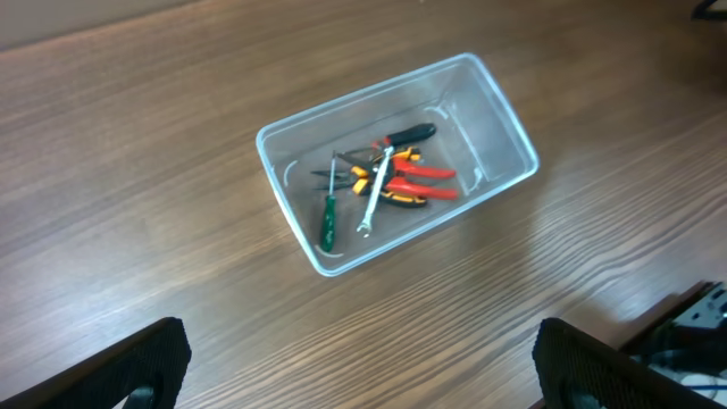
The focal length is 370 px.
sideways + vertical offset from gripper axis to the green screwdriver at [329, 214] Move the gripper 1.8in to the left and 5.9in down.
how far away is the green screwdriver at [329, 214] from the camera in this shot 18.9in, roughly.
